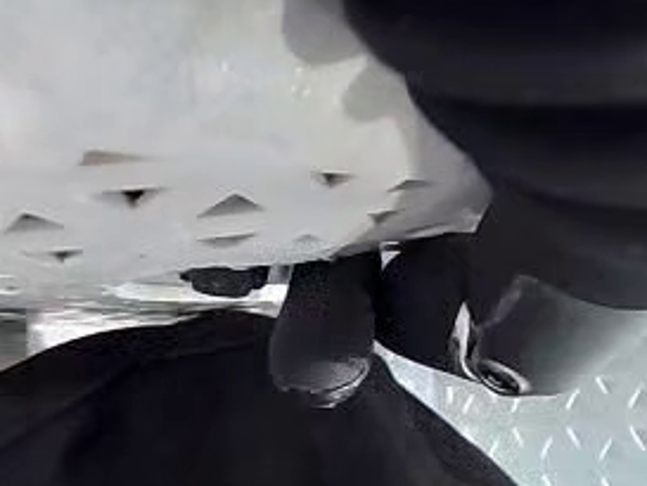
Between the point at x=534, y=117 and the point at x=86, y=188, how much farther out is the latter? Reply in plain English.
Subtracting the depth of the point at x=534, y=117 from that of the point at x=86, y=188 gives 2.0 centimeters.

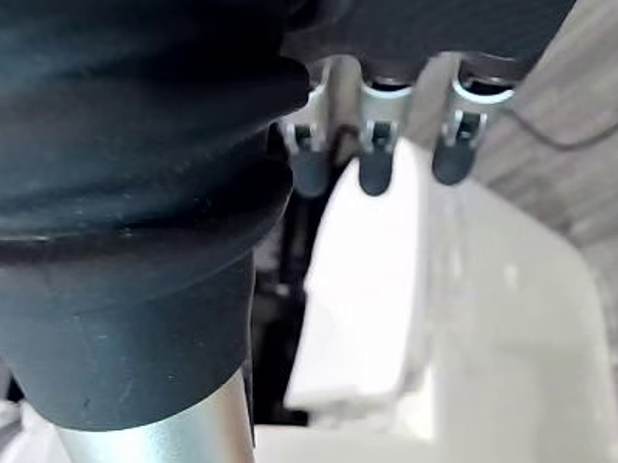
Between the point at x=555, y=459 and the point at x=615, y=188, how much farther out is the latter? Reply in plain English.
Subtracting the depth of the point at x=555, y=459 from that of the point at x=615, y=188 gives 16.1 centimeters.

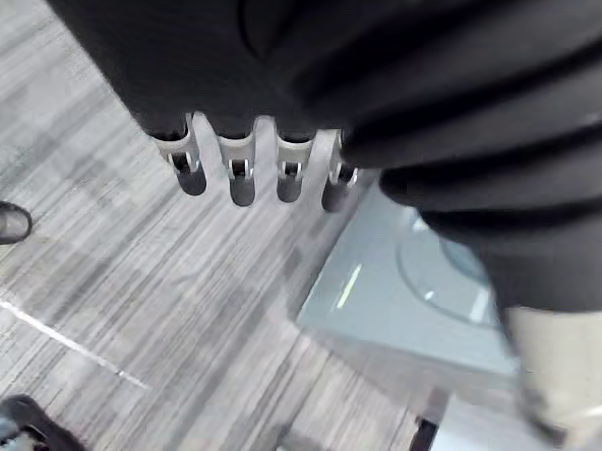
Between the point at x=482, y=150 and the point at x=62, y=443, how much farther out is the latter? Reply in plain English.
Subtracting the depth of the point at x=482, y=150 from that of the point at x=62, y=443 gives 37.6 centimeters.

